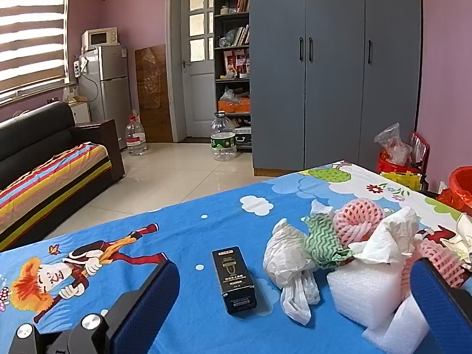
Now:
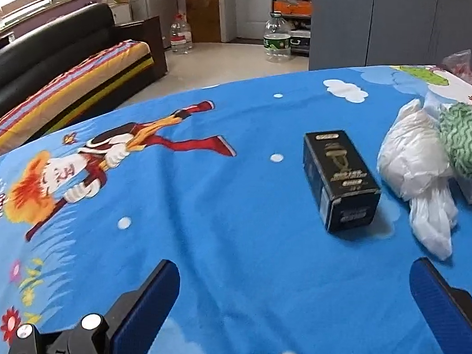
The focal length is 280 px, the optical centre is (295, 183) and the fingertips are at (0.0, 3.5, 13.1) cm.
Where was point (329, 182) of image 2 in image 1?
[222, 283]
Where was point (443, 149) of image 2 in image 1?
[303, 251]
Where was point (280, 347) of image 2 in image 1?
out of view
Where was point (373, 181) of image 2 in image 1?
[252, 279]
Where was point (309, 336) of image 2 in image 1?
out of view
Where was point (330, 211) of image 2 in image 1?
[225, 301]
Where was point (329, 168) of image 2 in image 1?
[223, 274]
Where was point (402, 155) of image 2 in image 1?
[272, 260]
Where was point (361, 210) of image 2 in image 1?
[245, 298]
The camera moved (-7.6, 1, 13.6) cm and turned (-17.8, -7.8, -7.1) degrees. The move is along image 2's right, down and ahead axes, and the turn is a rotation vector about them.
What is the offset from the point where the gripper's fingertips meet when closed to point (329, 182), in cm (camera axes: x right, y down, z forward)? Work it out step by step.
Match in image 1: (222, 283)
Lens distortion: too large to triangulate
Depth by eye: about 20.2 cm
Right of the camera = (x - centre x) * depth / focal length = (329 - 295) * 20.2 / 280 = 2.5 cm
Down from the camera = (y - centre y) * depth / focal length = (182 - 183) * 20.2 / 280 = -0.1 cm
Offset = (right, down, depth) - fingertips = (2.5, -0.1, 20.2) - (0.0, 3.5, 13.1) = (2.5, -3.6, 7.1) cm
Between the fingers? no
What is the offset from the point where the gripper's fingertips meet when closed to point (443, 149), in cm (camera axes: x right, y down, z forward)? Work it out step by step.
Match in image 1: (303, 251)
Lens distortion: too large to triangulate
Depth by eye: about 21.8 cm
Right of the camera: about 12.9 cm
Down from the camera: about -2.9 cm
Offset = (right, down, depth) - fingertips = (12.9, -2.9, 21.8) - (0.0, 3.5, 13.1) = (12.9, -6.4, 8.7) cm
Between the fingers? no
